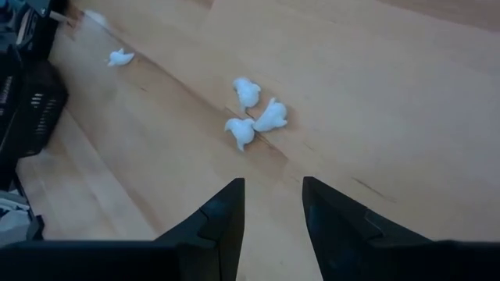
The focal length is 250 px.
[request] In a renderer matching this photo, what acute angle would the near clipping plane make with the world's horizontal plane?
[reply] Approx. 34 deg
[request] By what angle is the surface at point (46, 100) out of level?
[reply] Approx. 84 deg
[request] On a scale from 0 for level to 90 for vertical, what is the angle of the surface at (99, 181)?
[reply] Approx. 0 deg
